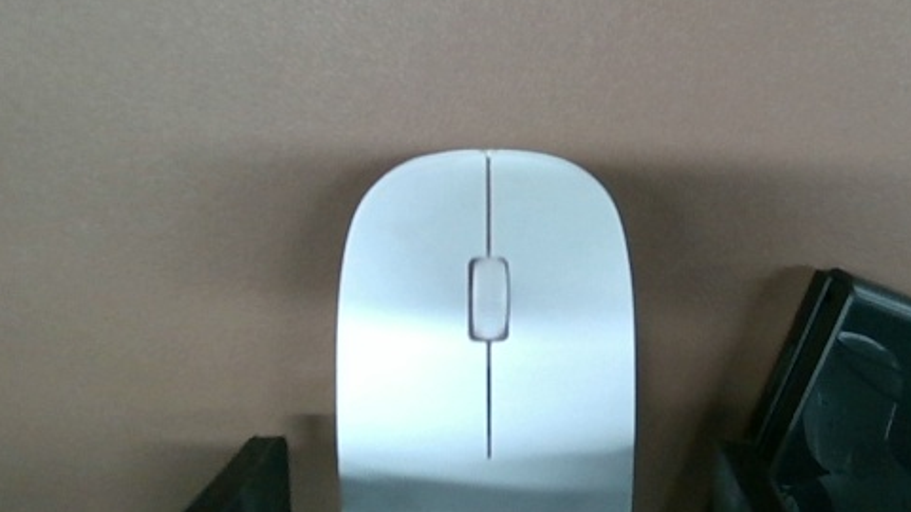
fingertips → the white mouse near x=488, y=382 (centimetres):
3.2
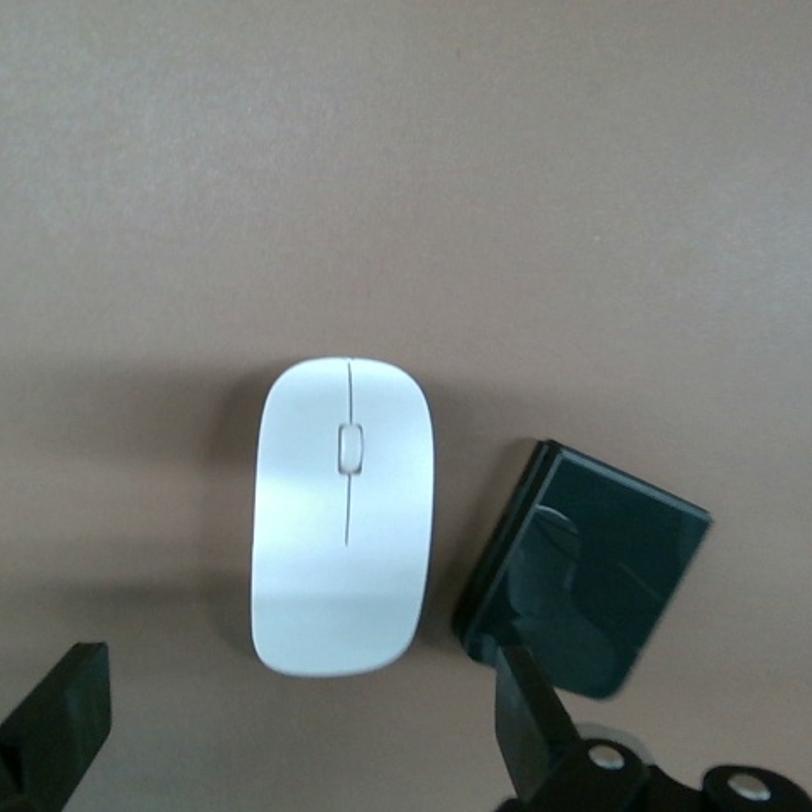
fingertips → the black phone near x=581, y=567 (centimetres):
12.5
